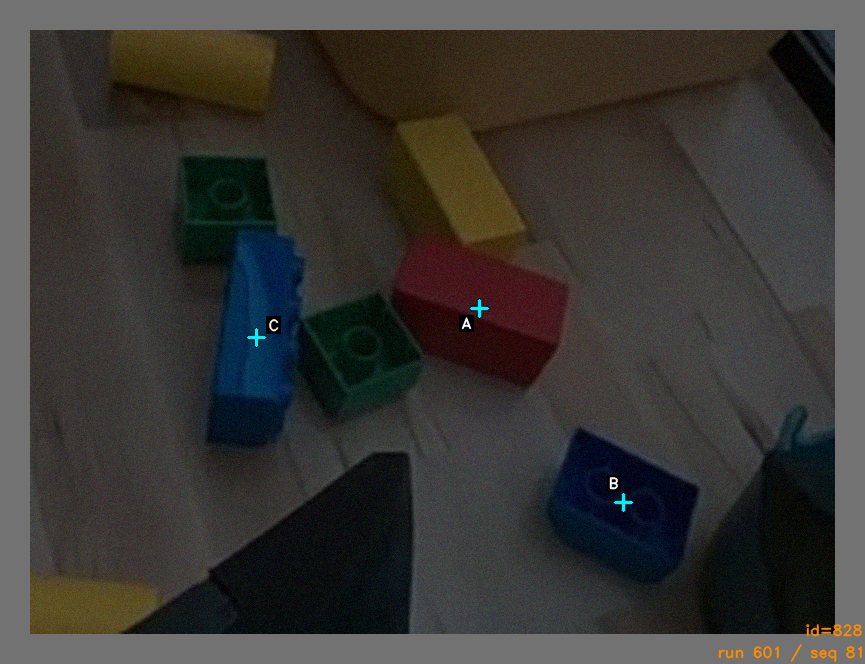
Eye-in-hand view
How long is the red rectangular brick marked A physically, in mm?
roughly 60 mm
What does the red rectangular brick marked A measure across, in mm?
roughly 41 mm
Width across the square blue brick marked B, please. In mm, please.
roughly 49 mm
